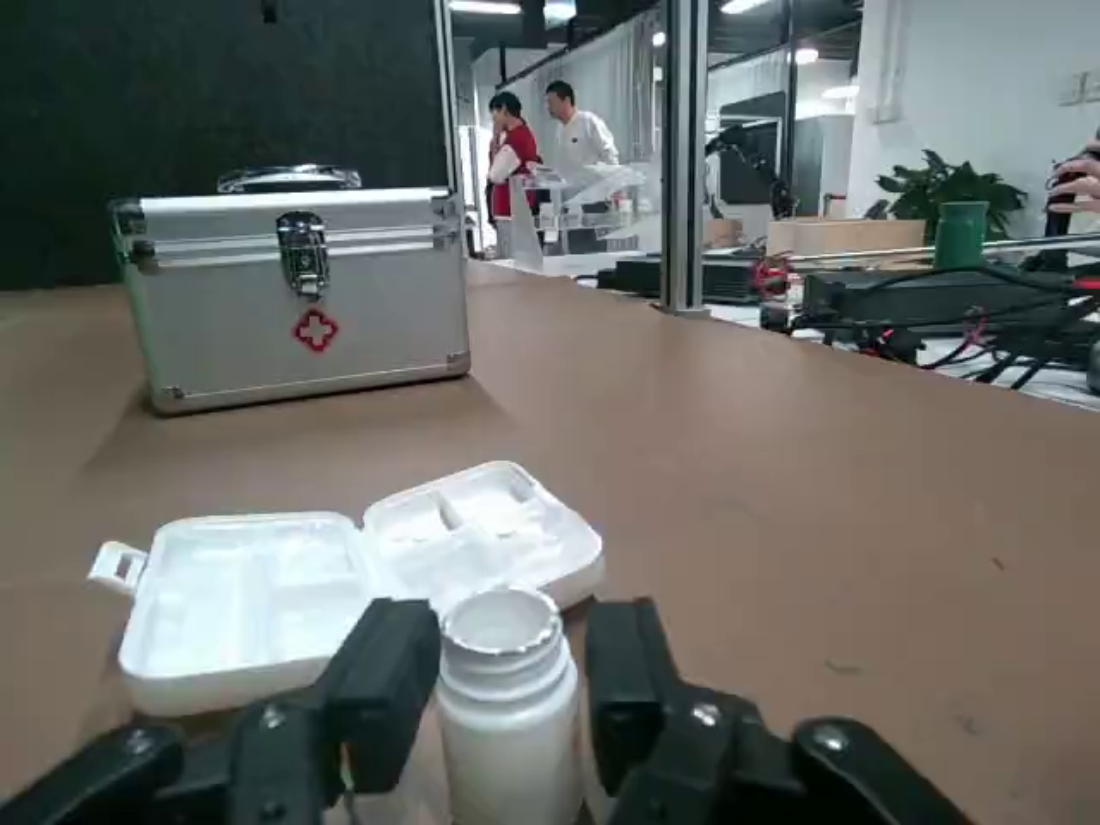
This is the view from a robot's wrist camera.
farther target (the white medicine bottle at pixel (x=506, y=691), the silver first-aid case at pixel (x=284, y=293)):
the silver first-aid case
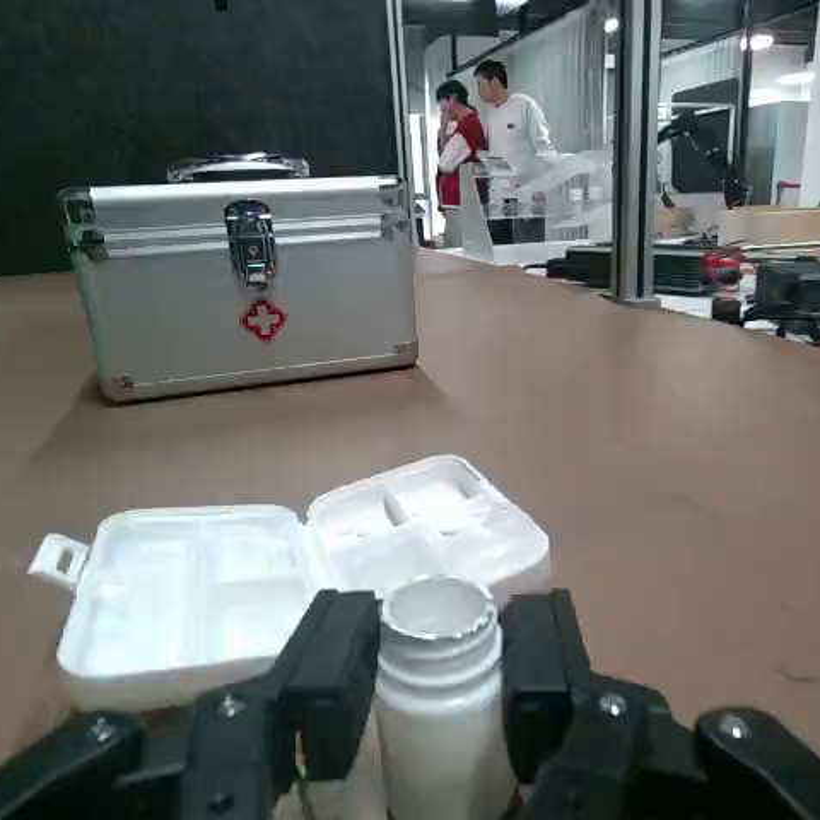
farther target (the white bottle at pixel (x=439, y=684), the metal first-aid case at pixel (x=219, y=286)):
the metal first-aid case
